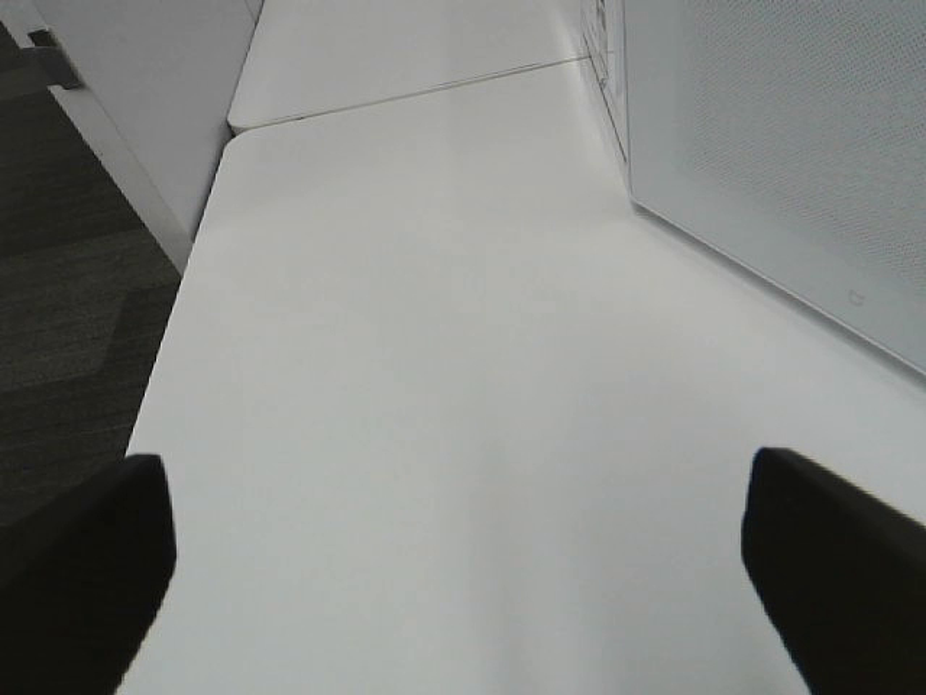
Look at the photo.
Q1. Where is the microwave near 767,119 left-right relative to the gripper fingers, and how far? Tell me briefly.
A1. 16.6 cm right, approximately.

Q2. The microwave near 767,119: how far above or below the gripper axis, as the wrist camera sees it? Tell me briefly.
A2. 3.4 cm up.

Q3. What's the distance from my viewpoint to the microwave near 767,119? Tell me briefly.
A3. Maybe 38.0 cm.

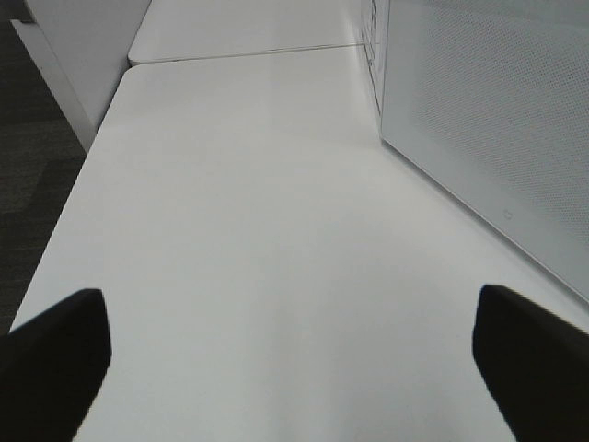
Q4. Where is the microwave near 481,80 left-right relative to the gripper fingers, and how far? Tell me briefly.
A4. 15.4 cm right, approximately.

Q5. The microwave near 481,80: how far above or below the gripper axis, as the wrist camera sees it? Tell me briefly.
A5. 3.3 cm up.

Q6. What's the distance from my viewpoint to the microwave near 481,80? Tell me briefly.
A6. Maybe 36.3 cm.

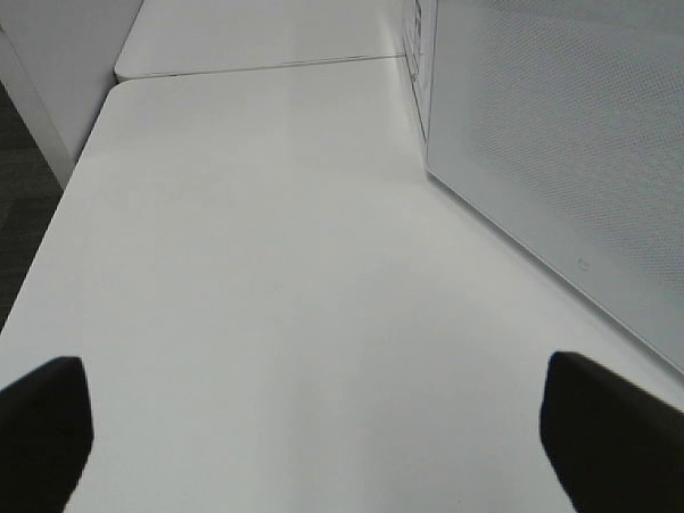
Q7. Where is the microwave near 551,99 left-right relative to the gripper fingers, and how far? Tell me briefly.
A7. 15.4 cm right, approximately.

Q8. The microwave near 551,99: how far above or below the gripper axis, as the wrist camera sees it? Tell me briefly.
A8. 3.3 cm up.

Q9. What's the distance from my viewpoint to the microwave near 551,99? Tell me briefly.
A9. Maybe 36.3 cm.

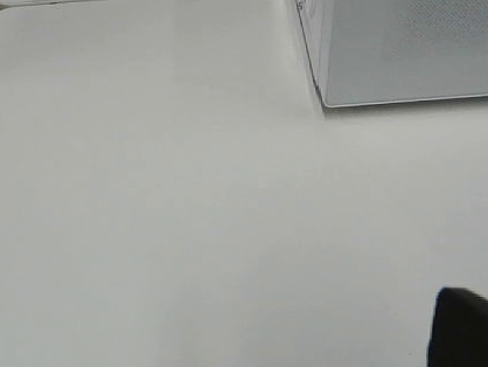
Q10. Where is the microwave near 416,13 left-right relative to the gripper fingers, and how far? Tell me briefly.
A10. 16.8 cm right, approximately.

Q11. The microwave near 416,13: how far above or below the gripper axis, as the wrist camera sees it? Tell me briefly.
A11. 3.5 cm up.

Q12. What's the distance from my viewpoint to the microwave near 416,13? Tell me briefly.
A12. Maybe 43.7 cm.

